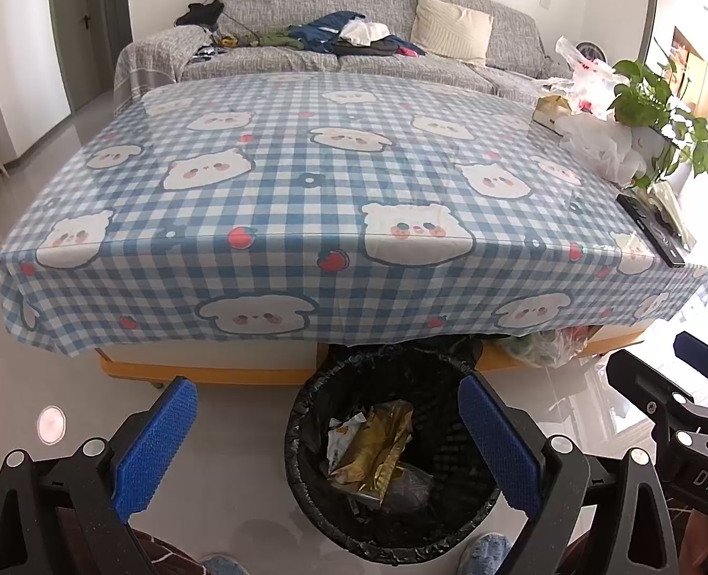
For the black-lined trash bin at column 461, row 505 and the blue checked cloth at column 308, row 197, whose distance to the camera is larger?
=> The black-lined trash bin.
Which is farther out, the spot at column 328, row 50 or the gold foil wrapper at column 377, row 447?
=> The spot at column 328, row 50.
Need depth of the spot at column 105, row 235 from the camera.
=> ~9.5 inches.
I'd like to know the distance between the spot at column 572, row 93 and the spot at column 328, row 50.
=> ~37.6 inches.
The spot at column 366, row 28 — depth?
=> ~44.4 inches.
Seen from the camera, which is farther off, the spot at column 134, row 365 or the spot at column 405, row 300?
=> The spot at column 134, row 365.
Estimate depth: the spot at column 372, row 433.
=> ~18.7 inches.
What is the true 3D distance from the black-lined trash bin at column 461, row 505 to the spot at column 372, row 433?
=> ~7.3 inches.
